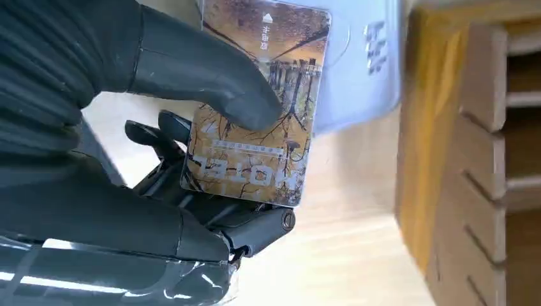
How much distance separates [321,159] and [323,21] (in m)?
0.097

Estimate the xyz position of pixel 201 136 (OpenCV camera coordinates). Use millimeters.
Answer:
(-31, -9, 126)

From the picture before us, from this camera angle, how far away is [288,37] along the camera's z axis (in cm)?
12.4

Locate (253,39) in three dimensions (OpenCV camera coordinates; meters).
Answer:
(-0.008, -0.053, 0.125)

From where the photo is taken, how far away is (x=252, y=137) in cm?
12.5

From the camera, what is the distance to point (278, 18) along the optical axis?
0.125 m

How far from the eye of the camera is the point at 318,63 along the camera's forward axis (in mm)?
124

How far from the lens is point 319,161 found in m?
0.198

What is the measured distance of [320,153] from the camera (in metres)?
0.194

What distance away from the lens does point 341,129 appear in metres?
0.184

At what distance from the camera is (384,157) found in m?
0.197

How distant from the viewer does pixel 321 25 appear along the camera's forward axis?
12.5 cm

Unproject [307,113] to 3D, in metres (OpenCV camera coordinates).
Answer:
(0.017, -0.019, 0.124)
